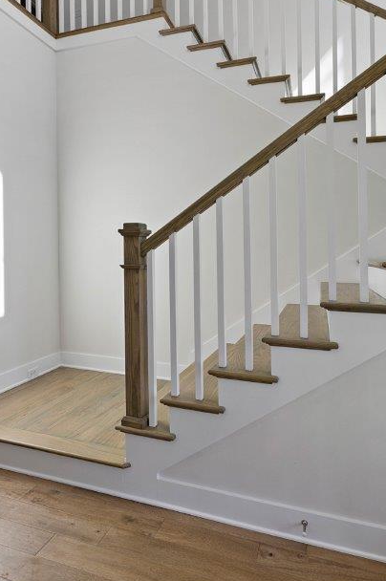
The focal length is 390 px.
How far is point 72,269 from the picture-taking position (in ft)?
10.6

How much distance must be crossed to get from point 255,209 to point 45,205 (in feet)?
5.56

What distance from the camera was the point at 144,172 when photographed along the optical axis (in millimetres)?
2977

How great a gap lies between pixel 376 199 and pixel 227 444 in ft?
6.17

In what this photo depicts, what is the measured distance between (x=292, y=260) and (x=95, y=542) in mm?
2009

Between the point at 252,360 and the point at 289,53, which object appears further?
the point at 289,53

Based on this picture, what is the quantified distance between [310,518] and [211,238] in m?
1.82

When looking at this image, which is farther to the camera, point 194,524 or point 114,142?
point 114,142

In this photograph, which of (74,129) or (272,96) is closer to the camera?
(272,96)

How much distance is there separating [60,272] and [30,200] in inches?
25.8

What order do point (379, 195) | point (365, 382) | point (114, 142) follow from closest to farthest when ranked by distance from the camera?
point (365, 382)
point (379, 195)
point (114, 142)

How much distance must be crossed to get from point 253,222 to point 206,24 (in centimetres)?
157

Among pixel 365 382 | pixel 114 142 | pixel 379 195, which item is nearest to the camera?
pixel 365 382

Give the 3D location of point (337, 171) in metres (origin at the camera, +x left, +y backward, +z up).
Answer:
(-1.00, -2.61, 0.83)

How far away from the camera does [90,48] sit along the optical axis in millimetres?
3021

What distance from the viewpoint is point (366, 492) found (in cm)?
157

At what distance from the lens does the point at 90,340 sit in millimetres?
3258

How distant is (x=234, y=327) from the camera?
2.84 metres

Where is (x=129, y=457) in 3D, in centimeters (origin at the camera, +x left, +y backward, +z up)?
(30, -189, -79)

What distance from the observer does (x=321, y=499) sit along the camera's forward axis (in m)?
1.63

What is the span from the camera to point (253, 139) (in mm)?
2722

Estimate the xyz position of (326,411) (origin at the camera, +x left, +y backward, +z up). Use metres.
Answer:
(-0.54, -1.58, -0.48)

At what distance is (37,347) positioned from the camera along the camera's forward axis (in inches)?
122
